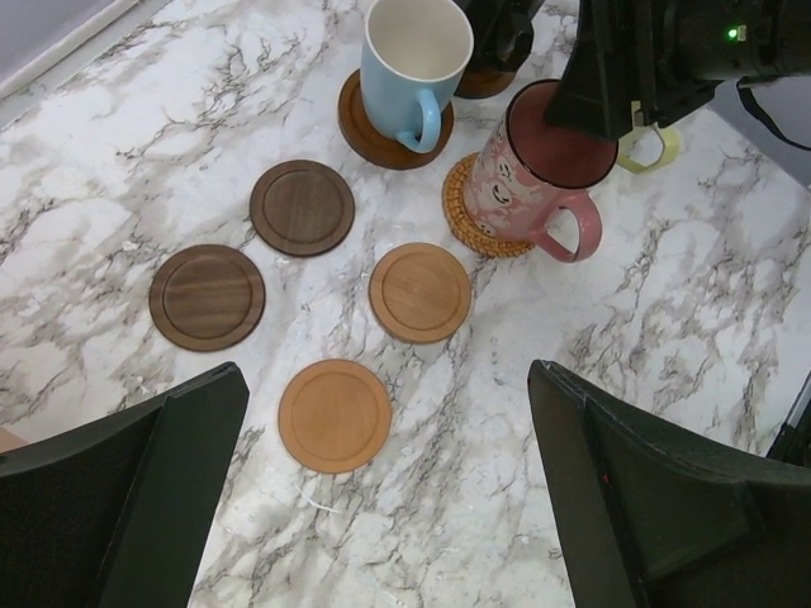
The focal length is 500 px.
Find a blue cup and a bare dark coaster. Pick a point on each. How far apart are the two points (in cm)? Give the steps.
Blue cup: at (418, 44), depth ≈ 41.9 cm
Bare dark coaster: at (302, 203), depth ≈ 43.2 cm
Difference across the image ≈ 16.6 cm
Depth difference = 43.2 - 41.9 = 1.3 cm
Distance = √(difference across the image² + depth difference²) = √(16.6² + 1.3²) = 16.7 cm
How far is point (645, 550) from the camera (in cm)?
7.8
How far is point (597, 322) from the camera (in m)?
0.464
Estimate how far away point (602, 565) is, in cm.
9.6
